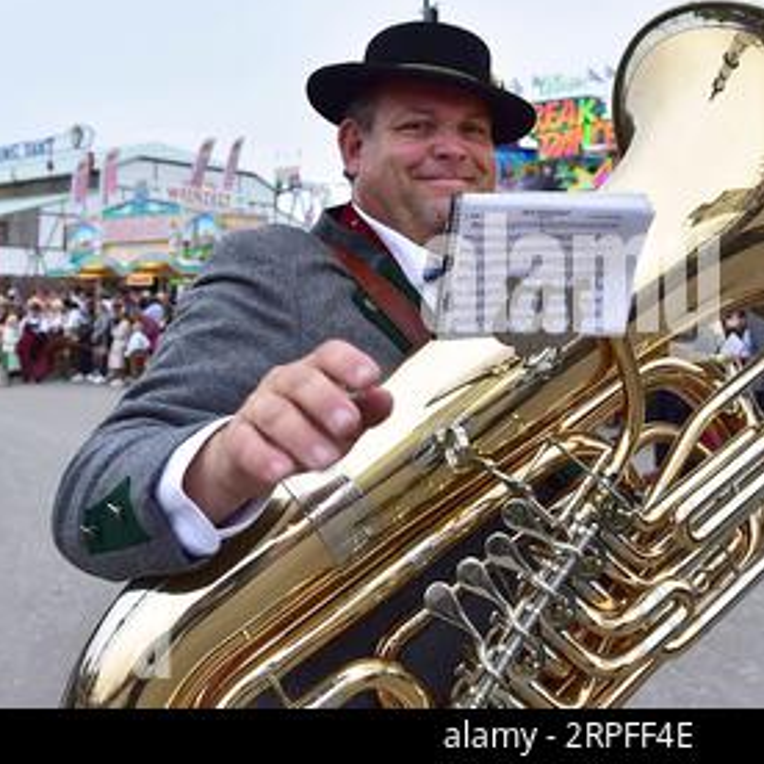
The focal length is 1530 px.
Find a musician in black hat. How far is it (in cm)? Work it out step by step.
Position in the image: (292, 316)
Opposite edges: (109, 577), (485, 45)
Size in the image = √((485 - 109)² + (577 - 45)²) = 651 px
Actual size ≈ 88.3 cm
Distance = focal length · actual size / size in the image = 1530 · 88.3 / 651 = 207.5 cm
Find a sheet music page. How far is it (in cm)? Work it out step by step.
Position in the image: (541, 264)
Opposite edges: (441, 283), (643, 242)
Size in the image = √((643 - 441)² + (283 - 242)²) = 206 px
Actual size ≈ 21.8 cm
Distance = focal length · actual size / size in the image = 1530 · 21.8 / 206 = 161.9 cm
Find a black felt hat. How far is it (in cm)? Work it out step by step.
Position in the image: (422, 65)
Opposite edges: (316, 70), (530, 103)
Size in the image = √((530 - 316)² + (103 - 70)²) = 217 px
Actual size ≈ 32.4 cm
Distance = focal length · actual size / size in the image = 1530 · 32.4 / 217 = 228.4 cm
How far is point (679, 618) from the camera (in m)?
2.121
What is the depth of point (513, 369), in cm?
193.0
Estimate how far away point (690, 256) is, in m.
2.072
